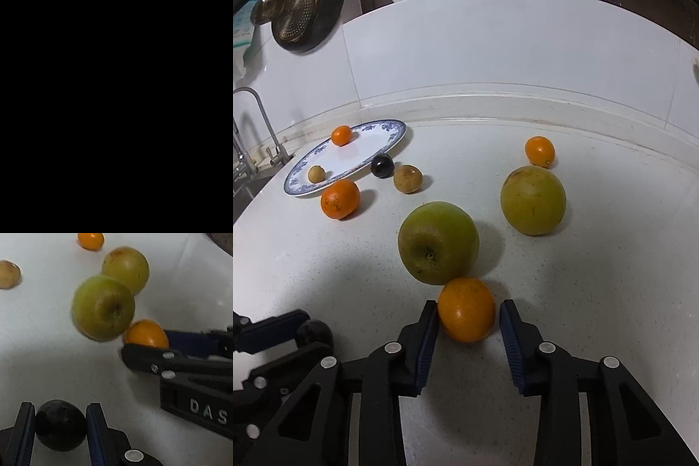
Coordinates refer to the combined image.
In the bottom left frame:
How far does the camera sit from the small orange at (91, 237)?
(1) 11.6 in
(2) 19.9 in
(1)
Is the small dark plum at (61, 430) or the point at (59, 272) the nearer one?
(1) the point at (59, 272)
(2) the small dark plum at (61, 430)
(2)
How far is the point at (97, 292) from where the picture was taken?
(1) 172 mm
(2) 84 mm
(1)
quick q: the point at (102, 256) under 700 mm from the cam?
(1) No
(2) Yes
(2)
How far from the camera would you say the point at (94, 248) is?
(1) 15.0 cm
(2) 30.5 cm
(2)
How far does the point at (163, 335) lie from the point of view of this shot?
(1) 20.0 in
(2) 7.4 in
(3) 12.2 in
(2)
